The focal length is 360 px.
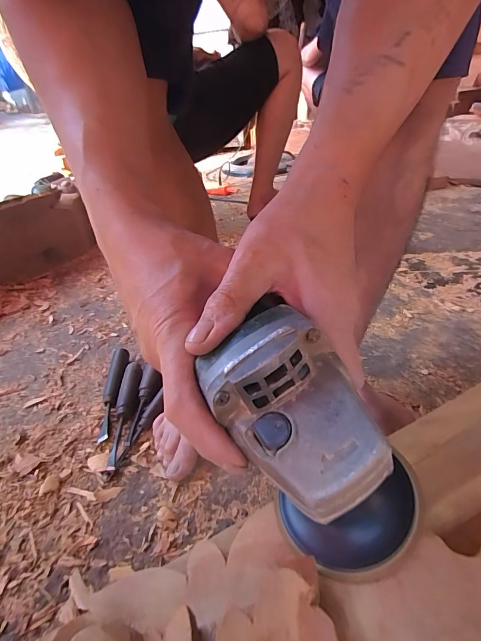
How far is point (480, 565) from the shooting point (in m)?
0.168

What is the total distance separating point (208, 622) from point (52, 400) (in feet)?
1.602

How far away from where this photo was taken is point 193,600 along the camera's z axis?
0.628ft

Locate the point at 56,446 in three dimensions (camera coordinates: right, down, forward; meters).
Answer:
(-0.260, 0.178, 0.501)

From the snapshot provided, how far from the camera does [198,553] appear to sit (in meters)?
0.210

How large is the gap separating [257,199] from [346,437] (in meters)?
1.071

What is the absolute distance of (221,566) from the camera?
0.662ft

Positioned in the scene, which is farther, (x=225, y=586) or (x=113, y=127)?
(x=113, y=127)

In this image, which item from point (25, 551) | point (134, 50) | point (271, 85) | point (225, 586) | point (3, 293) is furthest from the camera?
point (271, 85)

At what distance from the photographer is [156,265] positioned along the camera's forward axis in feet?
0.701

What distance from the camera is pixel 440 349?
0.600 m

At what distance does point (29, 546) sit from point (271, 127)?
1.063m

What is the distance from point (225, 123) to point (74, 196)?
48.7 cm

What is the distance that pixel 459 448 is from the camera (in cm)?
25.8

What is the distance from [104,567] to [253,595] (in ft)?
0.851

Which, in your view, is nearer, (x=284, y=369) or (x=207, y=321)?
(x=284, y=369)

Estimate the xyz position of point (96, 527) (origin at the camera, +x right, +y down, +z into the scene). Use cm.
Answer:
(-16.3, 23.5, 40.1)

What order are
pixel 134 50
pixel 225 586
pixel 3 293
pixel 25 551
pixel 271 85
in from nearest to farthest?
pixel 225 586 → pixel 134 50 → pixel 25 551 → pixel 3 293 → pixel 271 85

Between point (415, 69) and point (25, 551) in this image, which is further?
point (25, 551)

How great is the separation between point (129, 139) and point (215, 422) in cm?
19.5

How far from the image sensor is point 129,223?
0.226 m

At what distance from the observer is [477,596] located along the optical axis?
0.158m

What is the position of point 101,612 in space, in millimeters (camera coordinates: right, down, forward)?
(-74, 157, 190)
